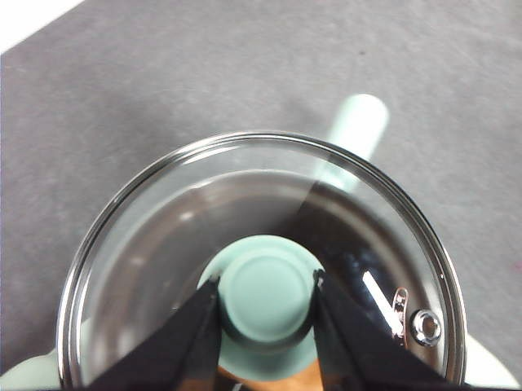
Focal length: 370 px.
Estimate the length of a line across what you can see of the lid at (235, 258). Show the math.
True size ≈ 15.7 cm
Edge pixels: (74, 260), (447, 256)
Apparent size = √((447 − 74)² + (260 − 256)²) = 373 px
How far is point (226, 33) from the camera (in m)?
0.421
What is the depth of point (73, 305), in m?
0.148
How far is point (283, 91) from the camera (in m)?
0.391
